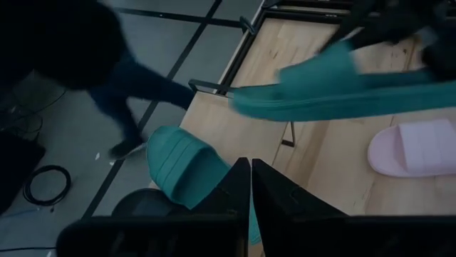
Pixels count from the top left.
Operator: Going sideways from the right border of the picture to the pink slide at x=412, y=148, would the path cross the teal green rubber slide at x=189, y=168's horizontal position?
Robot: no
Operator: Sweeping your eyes across the image from right to left, which do you reach first, the teal green rubber slide at x=189, y=168 or the pink slide at x=412, y=148?
Robot: the pink slide
